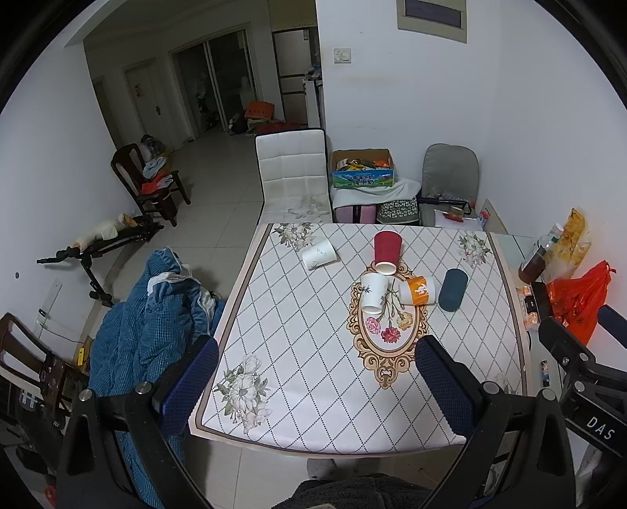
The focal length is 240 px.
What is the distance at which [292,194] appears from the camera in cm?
140.3

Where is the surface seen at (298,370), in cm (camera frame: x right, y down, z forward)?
(-4.1, 24.4, 52.7)

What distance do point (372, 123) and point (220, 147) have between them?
3.05m

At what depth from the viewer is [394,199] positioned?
1247mm

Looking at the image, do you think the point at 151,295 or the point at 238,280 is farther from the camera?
the point at 151,295

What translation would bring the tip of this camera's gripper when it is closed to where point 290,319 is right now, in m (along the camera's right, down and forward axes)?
(-0.065, 0.103, 0.485)

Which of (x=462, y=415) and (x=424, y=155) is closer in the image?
(x=462, y=415)

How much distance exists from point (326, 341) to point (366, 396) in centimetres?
16.8

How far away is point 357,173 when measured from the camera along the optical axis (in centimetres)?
120.0

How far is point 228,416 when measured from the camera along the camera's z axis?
453 mm

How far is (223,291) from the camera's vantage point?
5.144 ft

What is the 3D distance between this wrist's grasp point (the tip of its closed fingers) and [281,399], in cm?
44.9

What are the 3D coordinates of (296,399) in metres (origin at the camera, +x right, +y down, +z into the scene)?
(-0.044, 0.299, 0.481)

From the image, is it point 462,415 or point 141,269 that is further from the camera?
point 141,269

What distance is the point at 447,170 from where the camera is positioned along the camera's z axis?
1234 mm

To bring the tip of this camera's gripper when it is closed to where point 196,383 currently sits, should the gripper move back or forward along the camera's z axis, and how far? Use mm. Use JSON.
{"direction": "back", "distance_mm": 47}

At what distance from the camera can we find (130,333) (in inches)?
34.95

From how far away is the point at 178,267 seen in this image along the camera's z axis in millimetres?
1117

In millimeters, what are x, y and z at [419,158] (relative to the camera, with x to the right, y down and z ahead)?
(640, -667, 1272)

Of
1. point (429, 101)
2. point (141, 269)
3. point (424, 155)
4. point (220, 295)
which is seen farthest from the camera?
point (141, 269)

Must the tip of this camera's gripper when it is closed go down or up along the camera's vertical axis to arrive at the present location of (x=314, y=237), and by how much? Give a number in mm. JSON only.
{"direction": "up", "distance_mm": 132}

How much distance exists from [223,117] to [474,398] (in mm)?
4756

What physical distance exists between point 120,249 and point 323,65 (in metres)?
2.33

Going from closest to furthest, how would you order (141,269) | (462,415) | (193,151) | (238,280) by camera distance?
(462,415) < (238,280) < (141,269) < (193,151)

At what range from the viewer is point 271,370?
0.53m

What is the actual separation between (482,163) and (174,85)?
4700 mm

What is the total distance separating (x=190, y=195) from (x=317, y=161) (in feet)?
6.32
